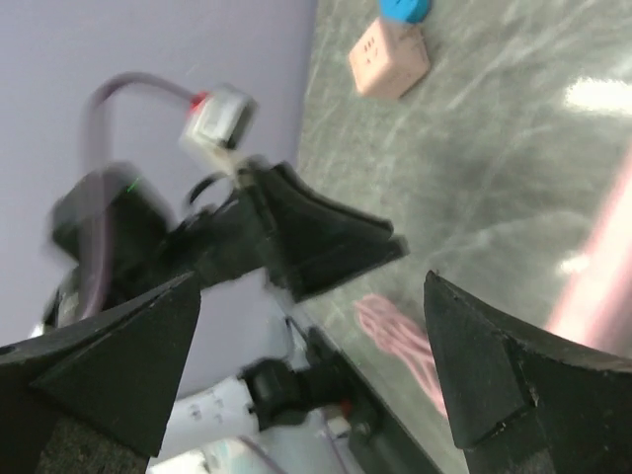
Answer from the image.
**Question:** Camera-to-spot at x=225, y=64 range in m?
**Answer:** 0.599

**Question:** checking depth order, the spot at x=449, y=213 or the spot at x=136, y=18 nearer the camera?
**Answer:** spot at x=449, y=213

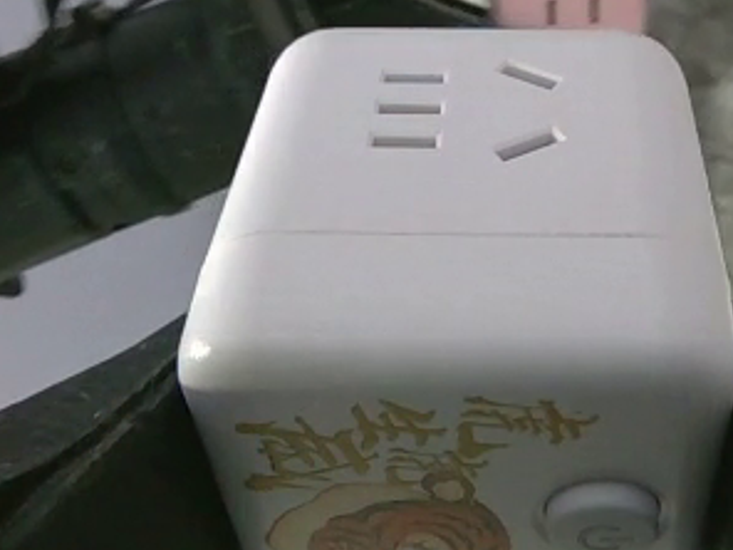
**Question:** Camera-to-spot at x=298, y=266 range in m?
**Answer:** 0.104

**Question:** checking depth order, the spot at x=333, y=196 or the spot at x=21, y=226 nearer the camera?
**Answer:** spot at x=333, y=196

